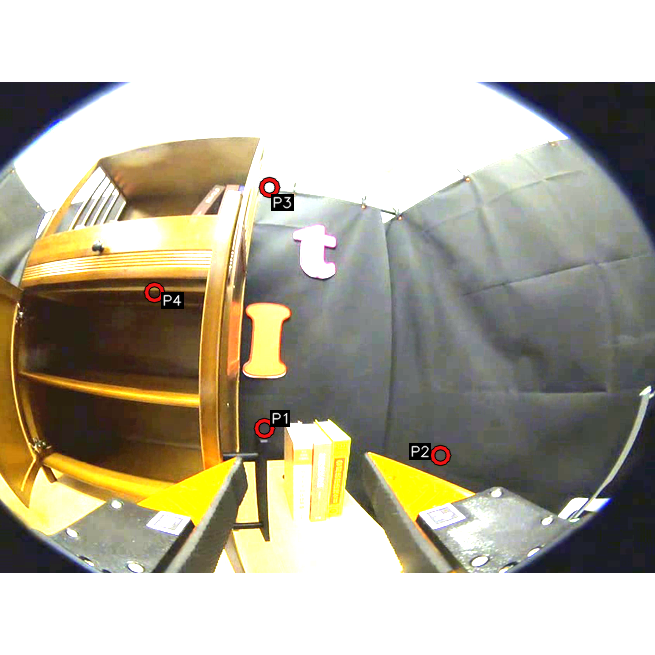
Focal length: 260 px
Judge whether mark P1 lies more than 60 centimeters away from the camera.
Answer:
yes
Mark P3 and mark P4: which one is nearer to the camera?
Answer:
mark P4
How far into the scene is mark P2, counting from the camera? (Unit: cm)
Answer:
78.6 centimeters
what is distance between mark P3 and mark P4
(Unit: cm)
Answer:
96.9 centimeters
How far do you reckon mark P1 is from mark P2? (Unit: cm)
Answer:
73.3 centimeters
